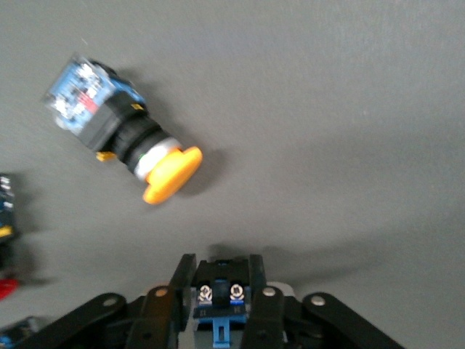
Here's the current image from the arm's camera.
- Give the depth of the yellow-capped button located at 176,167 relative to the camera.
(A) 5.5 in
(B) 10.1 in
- A
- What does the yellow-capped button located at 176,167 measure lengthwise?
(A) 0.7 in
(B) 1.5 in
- B
